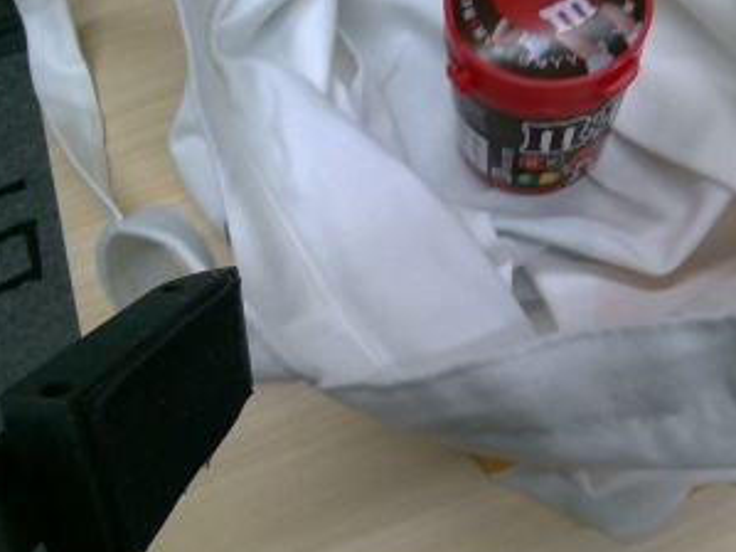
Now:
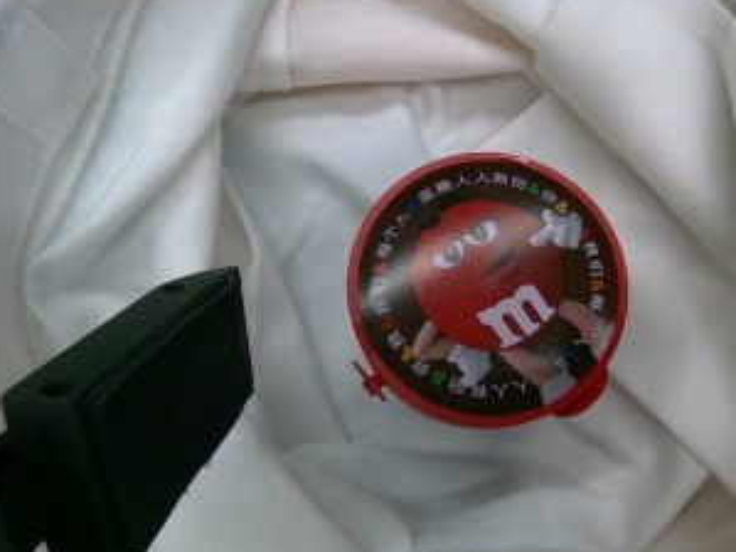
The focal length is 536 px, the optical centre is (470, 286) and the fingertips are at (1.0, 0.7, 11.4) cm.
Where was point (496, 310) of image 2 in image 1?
[554, 8]
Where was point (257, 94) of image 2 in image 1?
out of view
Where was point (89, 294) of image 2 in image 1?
[255, 59]
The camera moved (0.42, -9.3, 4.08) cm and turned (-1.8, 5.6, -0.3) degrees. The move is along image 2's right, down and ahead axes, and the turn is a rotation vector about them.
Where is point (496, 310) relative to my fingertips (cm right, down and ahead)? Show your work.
In image 1: (554, 8)
Lens distortion: small
With the camera's turn undone = (554, 8) rotated by (1.8, -5.6, 0.3) degrees = (503, -10)
Disparity in y = -10 − 310 = -320 px
Pixels from centre = -10 − 286 = -296 px
Depth = (focal length × move down − pixels from centre × move ahead) ÷ disparity = (536 × (-9.3) − (-296) × 4.08) ÷ (-320) = (-4984.8 − (-1207.68)) ÷ (-320) = -3777.12 ÷ (-320) = 11.8 cm
Right of the camera = (x − centre x) × depth ÷ focal length = (496 − 470) × 11.8 ÷ 536 = 0.6 cm
Down from the camera = (y − centre y) × depth ÷ focal length = (310 − 286) × 11.8 ÷ 536 = 0.5 cm
From the fingertips = (right, down, depth) − fingertips = (0.6, 0.5, 11.8) − (1.0, 0.7, 11.4) = (-0.4, -0.2, 0.4) cm
Would closing now pinch that exact spot? yes
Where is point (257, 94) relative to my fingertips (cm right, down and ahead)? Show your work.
In image 1: out of view, so can't triangulate
Depth ≈ 20.6 cm
Right of the camera = (x − centre x) × depth ÷ focal length = (257 − 470) × 20.6 ÷ 536 = -8.2 cm
Down from the camera = (y − centre y) × depth ÷ focal length = (94 − 286) × 20.6 ÷ 536 = -7.4 cm
From the fingertips = (right, down, depth) − fingertips = (-8.2, -7.4, 20.6) − (1.0, 0.7, 11.4) = (-9.2, -8.1, 9.2) cm
Would closing now pinch that exact spot? no
